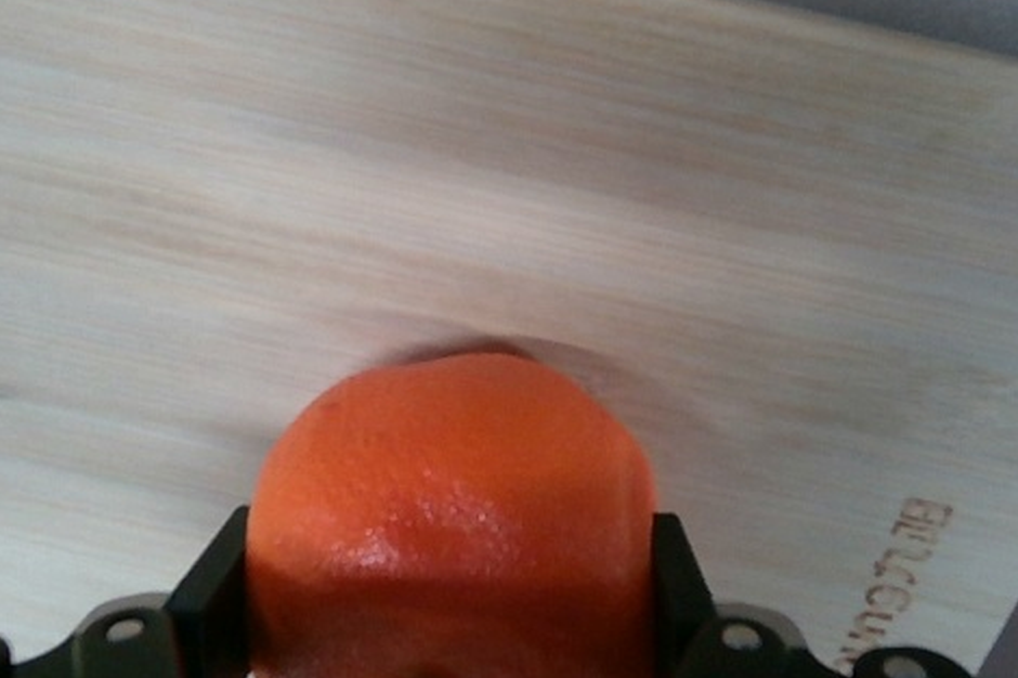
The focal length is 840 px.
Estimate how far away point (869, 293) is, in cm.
15.3
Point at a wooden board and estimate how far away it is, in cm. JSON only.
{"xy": [172, 157], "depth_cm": 15.5}
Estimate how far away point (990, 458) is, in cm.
16.4
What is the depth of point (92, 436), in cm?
18.0
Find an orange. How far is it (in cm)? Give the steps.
Position in the image: (451, 518)
Endpoints: (248, 561), (648, 561)
Span in pixels = 648 - 248 = 400 px
Actual span ≈ 6.3 cm
Distance from the camera = focal length · actual span / span in pixels = 840 · 6.3 / 400 = 13.2 cm
